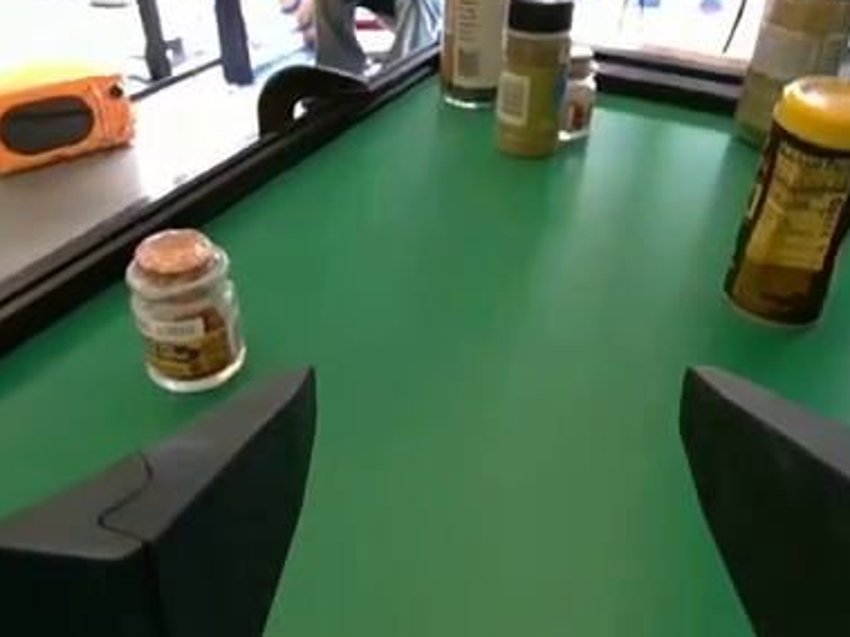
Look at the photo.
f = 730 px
The forward distance from the fingertips along the gripper's pointing direction to the small spice jar at (182,301) is 16.3 centimetres.
With respect to the gripper tips, the lateral displacement of the yellow-lidded spice jar at (839,117) is 15.3 centimetres right.
The TCP must translate sideways to align with the small spice jar at (182,301), by 10.8 centimetres left.
In the gripper's forward direction, the gap from the tips to the yellow-lidded spice jar at (839,117) measures 20.1 centimetres.
